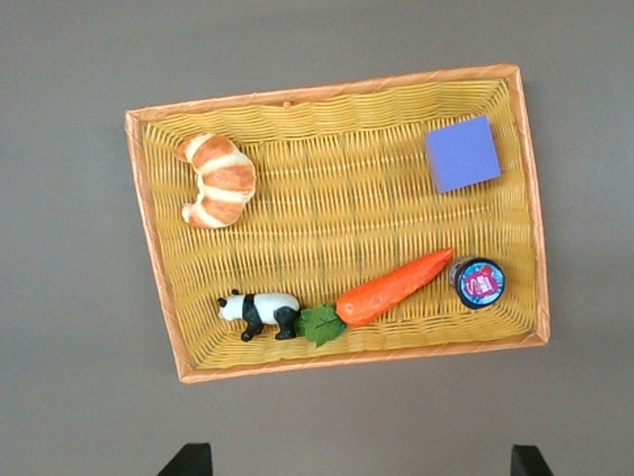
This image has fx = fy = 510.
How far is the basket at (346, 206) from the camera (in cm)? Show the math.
Physical span ≈ 39.5 cm
Edge pixels: (150, 249), (539, 201)
Span in pixels = √((539 - 150)² + (249 - 201)²) = 392 px
Distance = focal length · physical span / span in pixels = 510 · 39.5 / 392 = 51.4 cm
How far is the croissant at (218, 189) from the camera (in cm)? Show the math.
Physical span ≈ 9.4 cm
Edge pixels: (212, 134), (222, 225)
Span in pixels = √((222 - 212)² + (225 - 134)²) = 92 px
Distance = focal length · physical span / span in pixels = 510 · 9.4 / 92 = 52.1 cm
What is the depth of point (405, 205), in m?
0.564
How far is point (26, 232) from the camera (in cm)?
57.6
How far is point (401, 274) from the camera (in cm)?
54.9
